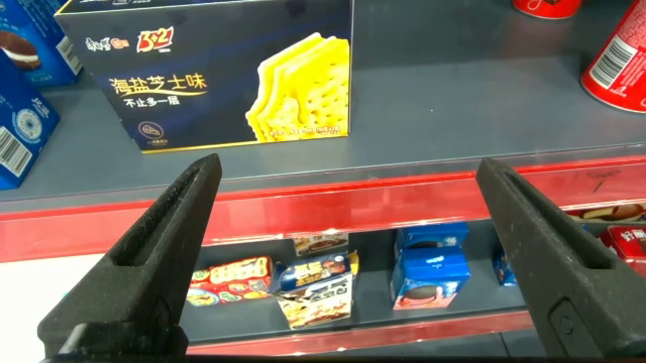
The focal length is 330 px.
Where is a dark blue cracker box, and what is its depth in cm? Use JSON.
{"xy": [232, 75], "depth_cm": 20.4}
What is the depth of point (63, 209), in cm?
22.5
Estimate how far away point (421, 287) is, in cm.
48.7
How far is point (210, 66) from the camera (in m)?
0.199
